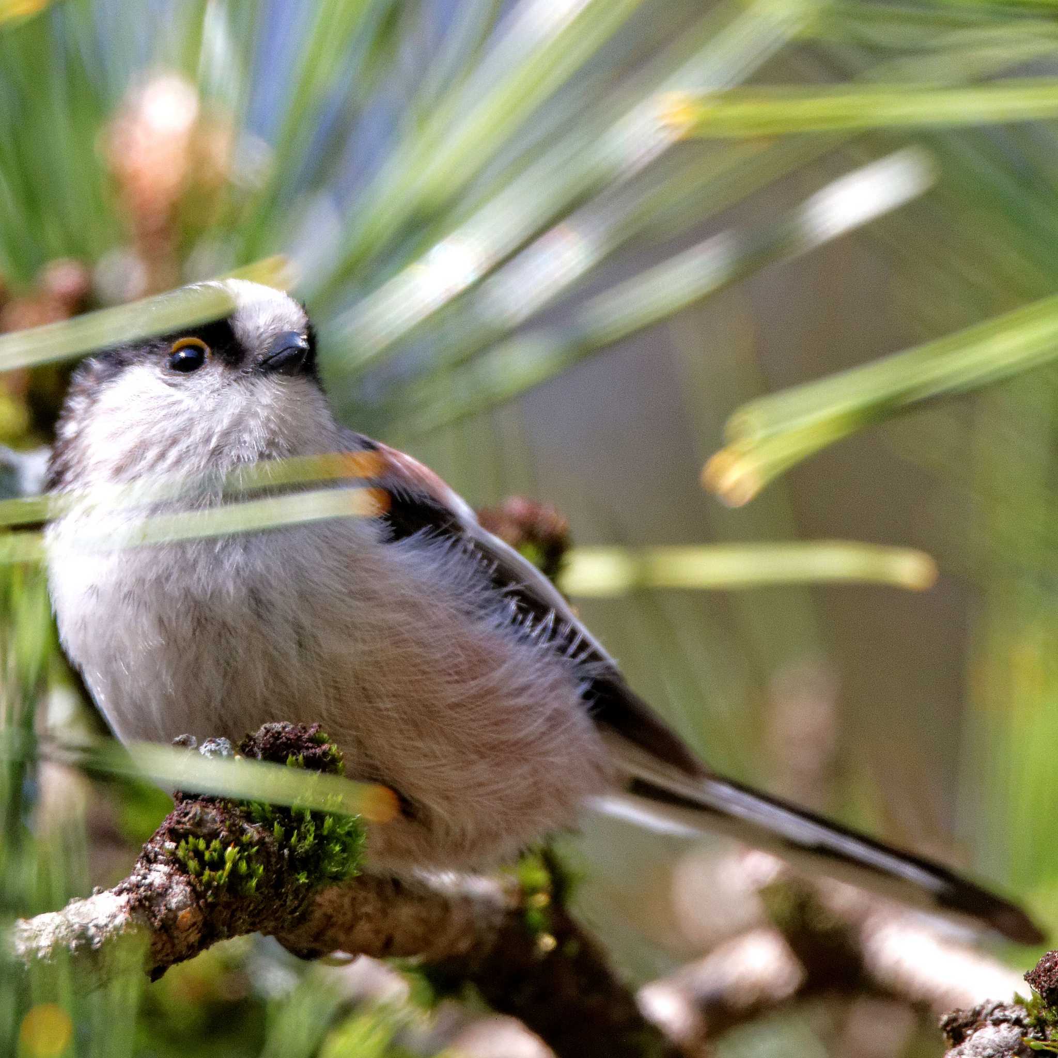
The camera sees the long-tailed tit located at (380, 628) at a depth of 19.4cm.
